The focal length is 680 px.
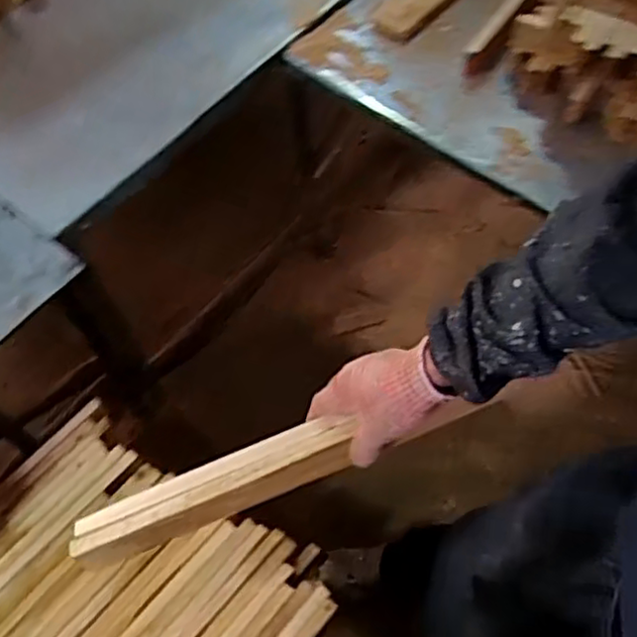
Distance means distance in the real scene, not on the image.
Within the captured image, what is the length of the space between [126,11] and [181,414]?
0.850 meters

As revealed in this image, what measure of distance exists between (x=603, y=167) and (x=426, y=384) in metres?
0.591

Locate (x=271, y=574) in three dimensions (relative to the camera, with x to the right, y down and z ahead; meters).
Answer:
(-0.059, 0.318, 0.864)

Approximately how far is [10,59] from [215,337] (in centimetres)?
70.6

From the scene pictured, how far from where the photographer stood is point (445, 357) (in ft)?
1.886

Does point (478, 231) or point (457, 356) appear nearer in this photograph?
point (457, 356)

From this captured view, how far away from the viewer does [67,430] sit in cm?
101.4

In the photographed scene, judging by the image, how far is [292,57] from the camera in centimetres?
112.5

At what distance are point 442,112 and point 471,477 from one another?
2.489 ft

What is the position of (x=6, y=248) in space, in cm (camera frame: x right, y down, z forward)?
(-45.6, -10.3, 96.7)

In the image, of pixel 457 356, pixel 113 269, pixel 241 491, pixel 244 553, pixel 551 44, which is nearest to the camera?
pixel 457 356

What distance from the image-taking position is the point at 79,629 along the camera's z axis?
857mm

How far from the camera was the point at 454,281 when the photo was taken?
1.701 metres

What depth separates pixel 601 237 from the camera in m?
0.480

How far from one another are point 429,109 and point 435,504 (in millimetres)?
806

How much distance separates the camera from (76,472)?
97.9 cm

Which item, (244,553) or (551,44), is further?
(551,44)

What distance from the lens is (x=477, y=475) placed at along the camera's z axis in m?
1.447

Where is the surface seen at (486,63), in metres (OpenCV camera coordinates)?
(0.264, -0.401, 1.075)

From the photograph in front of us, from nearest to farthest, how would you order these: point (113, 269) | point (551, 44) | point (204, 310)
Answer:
point (551, 44) → point (113, 269) → point (204, 310)

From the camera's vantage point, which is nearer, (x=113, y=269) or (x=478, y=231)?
(x=113, y=269)

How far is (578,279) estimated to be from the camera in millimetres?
503

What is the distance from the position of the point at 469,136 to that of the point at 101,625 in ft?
2.769
